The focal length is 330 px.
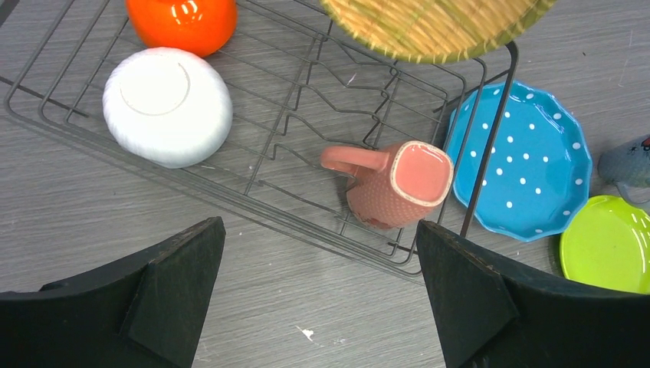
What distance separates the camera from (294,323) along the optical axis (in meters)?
0.35

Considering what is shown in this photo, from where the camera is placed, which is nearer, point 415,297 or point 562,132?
point 415,297

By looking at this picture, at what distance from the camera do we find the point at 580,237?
1.349 ft

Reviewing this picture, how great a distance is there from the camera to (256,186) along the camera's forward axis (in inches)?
14.43

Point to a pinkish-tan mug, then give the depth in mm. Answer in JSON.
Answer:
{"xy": [395, 184], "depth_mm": 256}

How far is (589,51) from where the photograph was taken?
1.537 ft

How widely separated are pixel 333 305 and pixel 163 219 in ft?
0.67

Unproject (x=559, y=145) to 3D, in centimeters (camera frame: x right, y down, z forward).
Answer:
(30.5, -5.1, 42.5)

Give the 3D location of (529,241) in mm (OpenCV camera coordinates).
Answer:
(236, 65, 380)

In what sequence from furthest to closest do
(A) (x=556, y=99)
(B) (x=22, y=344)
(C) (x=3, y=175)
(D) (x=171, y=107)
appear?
(A) (x=556, y=99), (C) (x=3, y=175), (D) (x=171, y=107), (B) (x=22, y=344)

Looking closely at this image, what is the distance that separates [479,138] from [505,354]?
0.38 meters

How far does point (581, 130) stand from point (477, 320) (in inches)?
17.43

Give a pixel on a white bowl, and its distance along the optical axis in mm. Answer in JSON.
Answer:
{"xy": [166, 106], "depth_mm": 281}

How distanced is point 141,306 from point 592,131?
56.1cm

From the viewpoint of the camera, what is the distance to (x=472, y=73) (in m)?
0.43

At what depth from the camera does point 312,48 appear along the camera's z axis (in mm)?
403

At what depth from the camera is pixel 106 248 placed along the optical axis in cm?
33.3

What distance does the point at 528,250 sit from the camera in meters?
0.41
